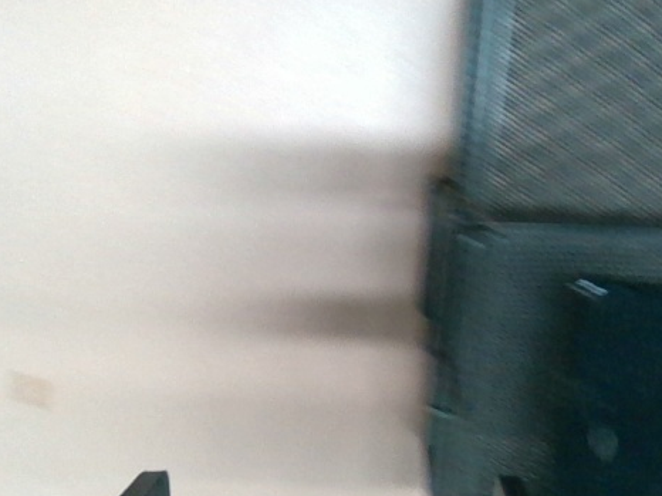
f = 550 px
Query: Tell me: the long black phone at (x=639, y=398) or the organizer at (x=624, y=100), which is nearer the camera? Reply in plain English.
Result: The long black phone is the nearer one.
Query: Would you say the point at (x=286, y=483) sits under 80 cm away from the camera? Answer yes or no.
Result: yes
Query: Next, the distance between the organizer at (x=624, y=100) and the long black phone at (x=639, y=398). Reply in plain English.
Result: It's about 19 cm.
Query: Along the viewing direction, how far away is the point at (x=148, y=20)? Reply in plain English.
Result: 34 cm.
